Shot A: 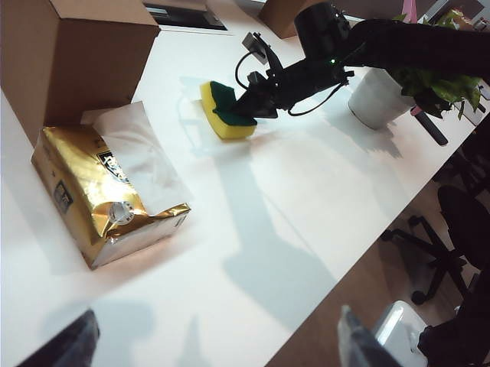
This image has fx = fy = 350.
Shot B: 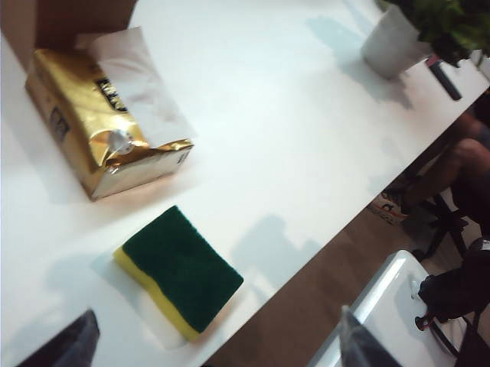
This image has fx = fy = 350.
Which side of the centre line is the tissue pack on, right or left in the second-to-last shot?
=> Left.
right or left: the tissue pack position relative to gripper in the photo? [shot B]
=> Left.
